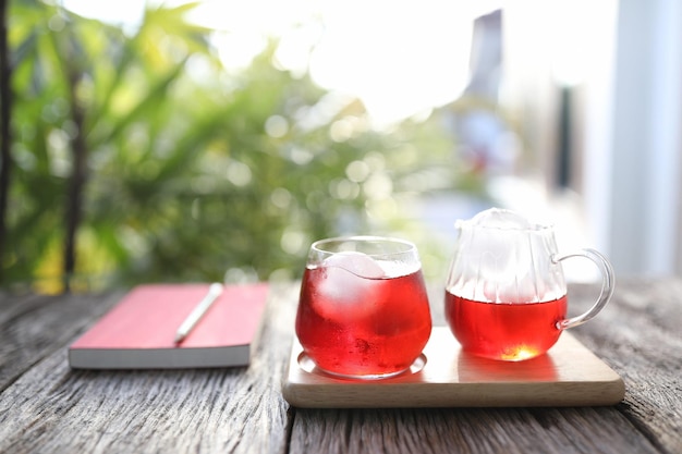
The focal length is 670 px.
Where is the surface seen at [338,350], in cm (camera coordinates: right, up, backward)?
(0, -11, -58)

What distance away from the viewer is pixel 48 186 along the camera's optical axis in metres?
1.76

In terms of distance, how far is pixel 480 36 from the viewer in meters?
5.18

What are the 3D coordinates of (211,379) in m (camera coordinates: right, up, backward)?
(-0.13, -0.15, -0.65)

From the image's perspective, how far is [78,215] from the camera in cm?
164

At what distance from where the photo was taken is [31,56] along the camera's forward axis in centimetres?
162

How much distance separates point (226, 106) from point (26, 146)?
52cm

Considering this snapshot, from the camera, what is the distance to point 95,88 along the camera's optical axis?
5.73 ft

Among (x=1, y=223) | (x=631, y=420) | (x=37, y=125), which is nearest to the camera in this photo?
(x=631, y=420)

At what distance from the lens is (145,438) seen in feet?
1.72

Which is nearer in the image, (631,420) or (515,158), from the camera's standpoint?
(631,420)

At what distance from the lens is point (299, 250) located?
1.89 metres

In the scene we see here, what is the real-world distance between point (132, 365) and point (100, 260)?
1488mm

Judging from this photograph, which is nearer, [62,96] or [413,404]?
[413,404]

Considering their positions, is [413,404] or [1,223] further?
[1,223]

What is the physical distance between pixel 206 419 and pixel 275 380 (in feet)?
0.35

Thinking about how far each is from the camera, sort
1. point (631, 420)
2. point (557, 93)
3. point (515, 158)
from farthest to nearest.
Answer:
point (515, 158)
point (557, 93)
point (631, 420)

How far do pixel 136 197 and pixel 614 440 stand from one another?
1.49 m

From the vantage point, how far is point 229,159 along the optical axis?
1.96 meters

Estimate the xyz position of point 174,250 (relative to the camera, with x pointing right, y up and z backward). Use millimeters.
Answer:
(-445, -64, -1804)

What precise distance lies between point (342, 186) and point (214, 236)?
0.38m

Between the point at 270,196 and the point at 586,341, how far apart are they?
120 centimetres

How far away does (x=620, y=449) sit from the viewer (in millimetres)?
498
